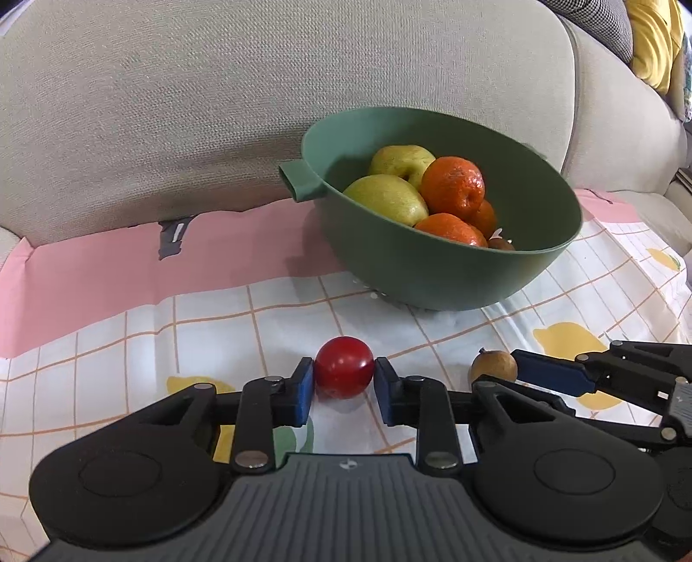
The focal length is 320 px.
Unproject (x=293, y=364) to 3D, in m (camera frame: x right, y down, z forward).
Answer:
(-0.031, 0.042, 0.175)

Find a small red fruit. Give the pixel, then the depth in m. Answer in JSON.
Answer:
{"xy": [344, 366], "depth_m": 0.143}

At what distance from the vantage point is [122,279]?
19.5 cm

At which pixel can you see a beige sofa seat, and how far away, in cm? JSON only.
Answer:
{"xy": [216, 108], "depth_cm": 22.5}

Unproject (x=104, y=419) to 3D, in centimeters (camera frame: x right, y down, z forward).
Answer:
(-14.2, 7.6, 13.5)

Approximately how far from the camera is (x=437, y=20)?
237mm

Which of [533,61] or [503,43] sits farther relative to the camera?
[533,61]

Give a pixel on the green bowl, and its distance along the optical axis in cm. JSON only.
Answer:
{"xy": [433, 277], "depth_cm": 15.6}

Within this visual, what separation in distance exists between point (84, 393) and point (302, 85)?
0.288 meters

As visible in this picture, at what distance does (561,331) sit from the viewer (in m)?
0.210

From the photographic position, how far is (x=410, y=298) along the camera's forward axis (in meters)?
0.184

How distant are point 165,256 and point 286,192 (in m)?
0.130

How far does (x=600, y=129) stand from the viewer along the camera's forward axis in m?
0.387

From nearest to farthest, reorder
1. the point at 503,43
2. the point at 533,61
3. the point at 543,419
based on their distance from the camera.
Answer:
the point at 543,419, the point at 503,43, the point at 533,61

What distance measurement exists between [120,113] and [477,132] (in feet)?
1.039

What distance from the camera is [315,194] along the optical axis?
0.504 ft

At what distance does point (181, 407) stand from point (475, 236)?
0.163 metres

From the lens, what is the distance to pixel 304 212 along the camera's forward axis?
254 millimetres

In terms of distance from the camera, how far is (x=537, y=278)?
244 mm

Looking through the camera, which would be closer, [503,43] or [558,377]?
[558,377]
